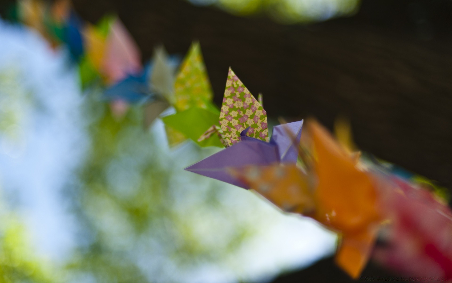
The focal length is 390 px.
distance camera the purple origami crane seen at (252, 153)
(in m) Answer: 0.190
What's the depth of the orange origami crane seen at (325, 194) in this frame? (in m) Answer: 0.184
